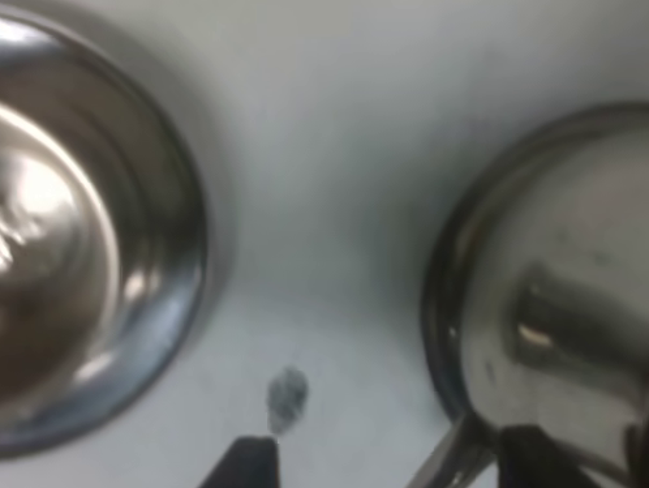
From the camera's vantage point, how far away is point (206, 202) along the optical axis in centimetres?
17.4

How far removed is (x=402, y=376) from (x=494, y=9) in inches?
3.41

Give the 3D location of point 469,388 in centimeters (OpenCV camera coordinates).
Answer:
(3.2, 3.1, 17.1)

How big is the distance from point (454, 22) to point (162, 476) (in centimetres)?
12.3

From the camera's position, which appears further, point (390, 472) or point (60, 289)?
point (390, 472)

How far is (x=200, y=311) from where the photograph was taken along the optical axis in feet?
0.589

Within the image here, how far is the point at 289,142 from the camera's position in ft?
0.581

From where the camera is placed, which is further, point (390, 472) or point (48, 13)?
point (390, 472)

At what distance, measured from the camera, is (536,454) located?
0.103 meters

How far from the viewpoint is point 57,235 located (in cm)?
16.3

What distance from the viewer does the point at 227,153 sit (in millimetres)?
175

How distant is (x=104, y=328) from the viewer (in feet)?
0.550

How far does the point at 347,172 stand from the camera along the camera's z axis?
0.589ft

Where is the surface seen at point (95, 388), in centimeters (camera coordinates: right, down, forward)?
(-4.9, 3.1, 17.3)

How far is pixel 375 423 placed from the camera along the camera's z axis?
191mm

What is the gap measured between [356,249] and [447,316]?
26mm

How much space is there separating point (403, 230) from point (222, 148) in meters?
0.045

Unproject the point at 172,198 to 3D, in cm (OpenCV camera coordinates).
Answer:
(-3.2, -0.9, 17.0)

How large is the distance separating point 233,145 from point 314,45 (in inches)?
1.10

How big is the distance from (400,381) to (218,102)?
77 mm
